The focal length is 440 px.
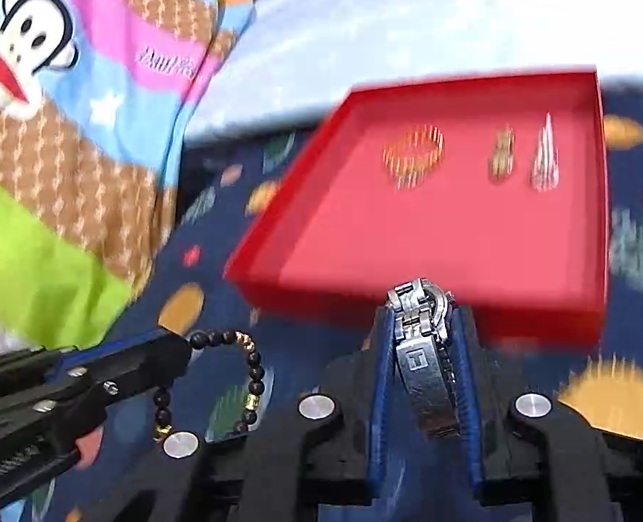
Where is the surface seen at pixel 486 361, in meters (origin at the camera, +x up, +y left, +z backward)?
(-0.023, -0.036, -0.093)

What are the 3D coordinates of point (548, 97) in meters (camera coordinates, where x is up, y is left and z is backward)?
(0.143, -0.196, -0.335)

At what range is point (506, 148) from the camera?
1.105 feet

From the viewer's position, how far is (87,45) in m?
0.576

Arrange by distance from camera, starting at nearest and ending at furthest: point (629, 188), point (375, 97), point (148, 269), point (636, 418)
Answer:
point (636, 418) → point (629, 188) → point (375, 97) → point (148, 269)

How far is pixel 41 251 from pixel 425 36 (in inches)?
21.03

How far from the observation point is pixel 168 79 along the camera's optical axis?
626 mm

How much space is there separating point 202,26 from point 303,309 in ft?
2.061

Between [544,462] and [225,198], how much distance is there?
46.0cm

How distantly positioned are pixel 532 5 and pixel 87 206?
62.3 centimetres

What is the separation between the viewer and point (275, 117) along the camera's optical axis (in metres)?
0.498

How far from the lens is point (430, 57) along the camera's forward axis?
438mm

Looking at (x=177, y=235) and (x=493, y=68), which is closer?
(x=493, y=68)

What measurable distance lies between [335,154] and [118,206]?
0.996 ft

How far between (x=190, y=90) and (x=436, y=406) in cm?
63.7

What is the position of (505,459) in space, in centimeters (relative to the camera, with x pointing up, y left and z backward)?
(-3.6, -3.0, -6.7)

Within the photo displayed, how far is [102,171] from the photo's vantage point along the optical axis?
21.40 inches

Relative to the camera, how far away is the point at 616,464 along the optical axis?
0.192ft

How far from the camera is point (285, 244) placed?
0.362 metres

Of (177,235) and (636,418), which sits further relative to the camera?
(177,235)

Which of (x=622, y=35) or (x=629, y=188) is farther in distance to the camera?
(x=622, y=35)

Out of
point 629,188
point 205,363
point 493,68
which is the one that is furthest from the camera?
point 493,68

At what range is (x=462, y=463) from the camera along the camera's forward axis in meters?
0.209
